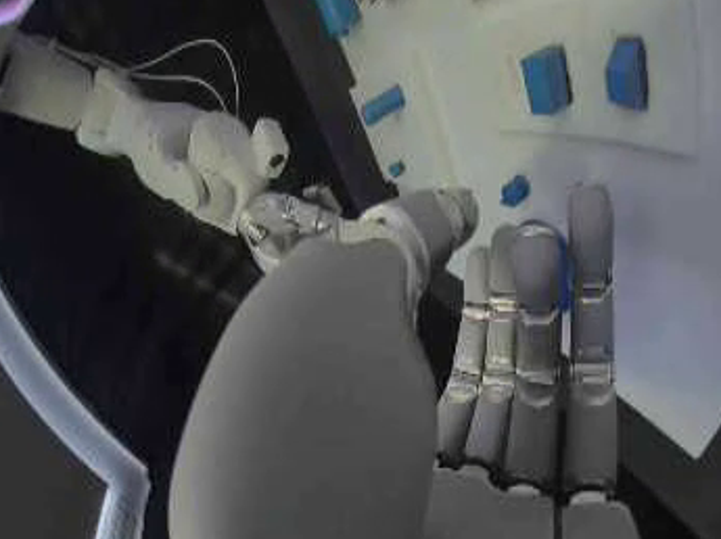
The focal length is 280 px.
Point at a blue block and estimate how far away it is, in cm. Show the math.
Pixel: (546, 80)
Opposite edges: (541, 49), (551, 113)
Size in pixels = √((551 − 541)² + (113 − 49)²) = 65 px
True size ≈ 2.4 cm
Distance = focal length × true size ÷ size in pixels = 280 × 2.4 ÷ 65 = 10.3 cm
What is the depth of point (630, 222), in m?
0.116
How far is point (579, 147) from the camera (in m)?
0.122
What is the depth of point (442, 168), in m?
0.251
